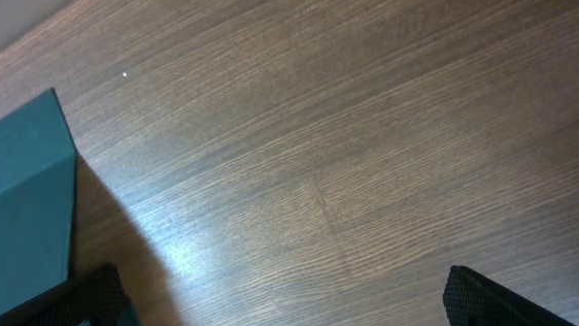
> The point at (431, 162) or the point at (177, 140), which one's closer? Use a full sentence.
Out of the point at (177, 140) and the point at (431, 162), closest to the camera is the point at (431, 162).
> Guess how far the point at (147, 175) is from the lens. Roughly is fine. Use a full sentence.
From the viewpoint of this photo, the point at (147, 175) is 34 centimetres away.
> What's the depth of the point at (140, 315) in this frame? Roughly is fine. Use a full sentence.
The scene depth at the point at (140, 315) is 34 centimetres.
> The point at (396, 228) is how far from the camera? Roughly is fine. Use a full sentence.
The camera sees the point at (396, 228) at a depth of 29 centimetres.
